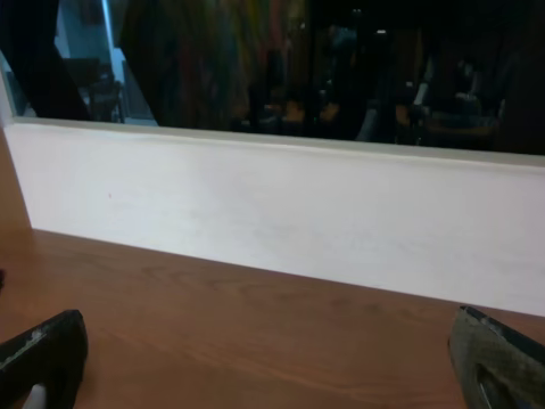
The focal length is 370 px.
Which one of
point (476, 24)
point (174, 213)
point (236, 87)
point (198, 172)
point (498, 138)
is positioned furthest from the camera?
point (174, 213)

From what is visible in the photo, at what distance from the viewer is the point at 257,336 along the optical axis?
82.8cm

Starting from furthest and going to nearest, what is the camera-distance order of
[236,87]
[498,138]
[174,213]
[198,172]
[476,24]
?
[174,213] > [198,172] > [236,87] > [498,138] > [476,24]

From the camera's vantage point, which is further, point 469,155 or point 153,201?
point 153,201

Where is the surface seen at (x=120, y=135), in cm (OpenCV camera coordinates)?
(-42.6, -19.4, 101.8)

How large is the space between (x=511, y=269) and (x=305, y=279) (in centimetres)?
49.6

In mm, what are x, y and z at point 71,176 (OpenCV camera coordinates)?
(-624, -88, 1124)

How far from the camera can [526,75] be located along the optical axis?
0.747 m

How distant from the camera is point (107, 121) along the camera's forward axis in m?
1.056

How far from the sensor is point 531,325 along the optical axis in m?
0.871

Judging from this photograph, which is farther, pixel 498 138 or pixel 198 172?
pixel 198 172

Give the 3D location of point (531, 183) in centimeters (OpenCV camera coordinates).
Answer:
(54.8, -4.3, 78.5)

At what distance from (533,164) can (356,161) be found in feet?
1.186

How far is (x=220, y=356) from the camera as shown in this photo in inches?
30.54

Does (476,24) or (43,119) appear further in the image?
(43,119)

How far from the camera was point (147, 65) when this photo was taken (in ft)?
3.138

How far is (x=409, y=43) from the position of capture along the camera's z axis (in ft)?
2.568

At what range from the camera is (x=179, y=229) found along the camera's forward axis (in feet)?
3.583

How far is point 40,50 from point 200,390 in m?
0.991

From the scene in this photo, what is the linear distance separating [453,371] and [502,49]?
2.145 feet

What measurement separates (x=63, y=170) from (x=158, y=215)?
1.118 feet

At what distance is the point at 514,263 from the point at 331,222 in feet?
1.414

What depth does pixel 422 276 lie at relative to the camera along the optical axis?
3.089ft
